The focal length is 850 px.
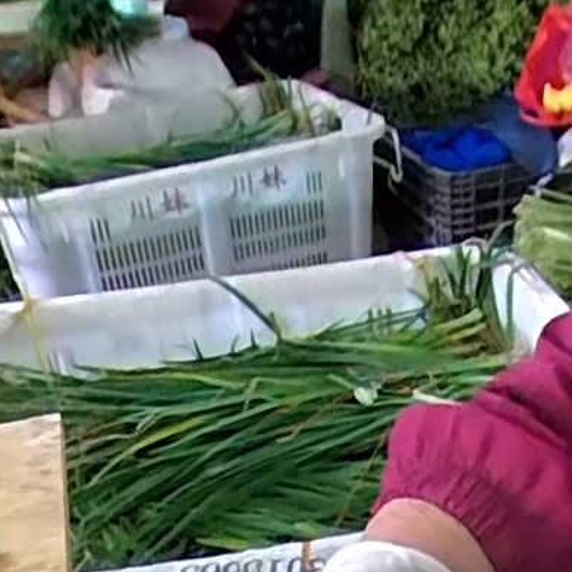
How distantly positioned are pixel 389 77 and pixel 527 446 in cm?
139.9

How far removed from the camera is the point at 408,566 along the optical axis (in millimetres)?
246

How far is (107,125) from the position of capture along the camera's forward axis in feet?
4.930

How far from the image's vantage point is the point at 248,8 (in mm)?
1544

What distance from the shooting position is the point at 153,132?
5.180ft

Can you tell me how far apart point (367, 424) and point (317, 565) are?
26.7 centimetres

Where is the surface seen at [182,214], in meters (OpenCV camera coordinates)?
(-0.152, -0.104, 1.260)

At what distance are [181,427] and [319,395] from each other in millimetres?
134

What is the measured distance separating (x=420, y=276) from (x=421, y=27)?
31.22 inches

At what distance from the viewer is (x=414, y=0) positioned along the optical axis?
1.530 metres

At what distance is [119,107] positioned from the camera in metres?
1.486

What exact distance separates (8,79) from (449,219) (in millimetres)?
907

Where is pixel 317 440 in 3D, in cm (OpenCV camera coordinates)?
(2.9, 14.2, 77.3)

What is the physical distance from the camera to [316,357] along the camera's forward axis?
3.017ft

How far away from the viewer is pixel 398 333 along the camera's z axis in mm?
949

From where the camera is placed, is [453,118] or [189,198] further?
[453,118]

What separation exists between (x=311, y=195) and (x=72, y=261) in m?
0.379

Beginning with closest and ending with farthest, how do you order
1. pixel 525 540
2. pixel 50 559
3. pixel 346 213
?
pixel 525 540
pixel 50 559
pixel 346 213

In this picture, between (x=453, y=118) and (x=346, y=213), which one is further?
(x=453, y=118)

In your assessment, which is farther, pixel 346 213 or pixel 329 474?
pixel 346 213

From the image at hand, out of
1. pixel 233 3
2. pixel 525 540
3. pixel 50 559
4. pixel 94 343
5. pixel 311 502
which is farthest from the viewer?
pixel 233 3

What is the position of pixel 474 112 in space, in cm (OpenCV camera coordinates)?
(35.4, -32.6, 159.1)

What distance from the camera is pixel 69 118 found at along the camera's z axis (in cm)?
147.2
